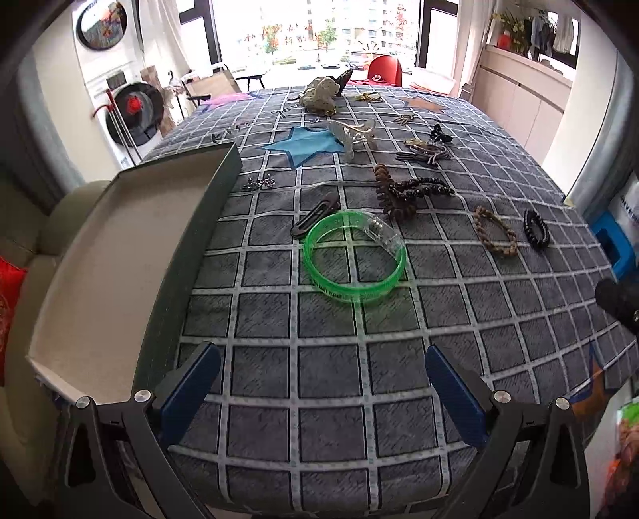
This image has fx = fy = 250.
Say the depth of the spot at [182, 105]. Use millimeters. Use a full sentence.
The spot at [182, 105] sits 1458 millimeters from the camera.
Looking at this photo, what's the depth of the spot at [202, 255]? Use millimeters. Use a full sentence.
From the viewpoint of this photo, the spot at [202, 255] is 191 millimeters away.
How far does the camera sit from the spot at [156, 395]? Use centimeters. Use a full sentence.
In this image, the depth of the spot at [156, 395] is roughly 6.2 centimeters.
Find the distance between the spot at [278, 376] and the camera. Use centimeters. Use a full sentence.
Looking through the camera, the spot at [278, 376] is about 14.0 centimeters away.
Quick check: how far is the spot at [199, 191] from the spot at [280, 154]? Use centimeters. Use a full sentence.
As the crow flies, the spot at [199, 191] to the spot at [280, 154] is 11.0 centimeters.
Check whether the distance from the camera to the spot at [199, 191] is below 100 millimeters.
Nope
